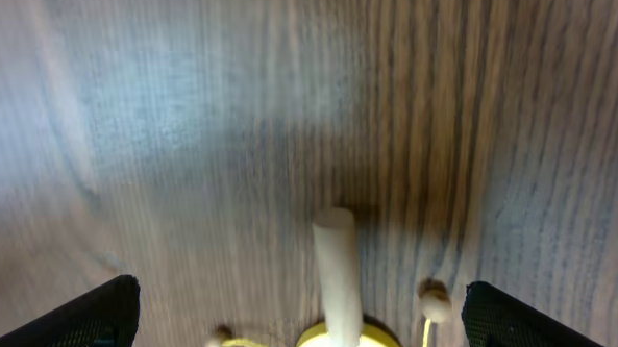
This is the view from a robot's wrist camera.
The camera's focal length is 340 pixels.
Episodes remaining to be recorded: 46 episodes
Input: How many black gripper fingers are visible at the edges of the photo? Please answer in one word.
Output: Two
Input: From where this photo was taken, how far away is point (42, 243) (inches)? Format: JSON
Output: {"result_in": 6.7}
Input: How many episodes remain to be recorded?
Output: There are 46 episodes remaining to be recorded.
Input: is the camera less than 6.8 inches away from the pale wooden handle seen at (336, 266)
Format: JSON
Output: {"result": true}
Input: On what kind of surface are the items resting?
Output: A brown wood-grain surface
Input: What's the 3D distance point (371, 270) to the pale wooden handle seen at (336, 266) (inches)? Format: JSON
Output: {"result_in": 0.9}
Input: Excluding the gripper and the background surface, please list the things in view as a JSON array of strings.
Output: ["pale cylindrical peg", "yellow rounded piece around the peg", "small brown bead-like ball with a yellow stem on the right", "small brown bead-like ball with a yellow stem on the left"]
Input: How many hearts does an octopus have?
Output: An octopus has three hearts.
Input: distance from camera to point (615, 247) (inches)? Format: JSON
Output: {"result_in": 4.7}
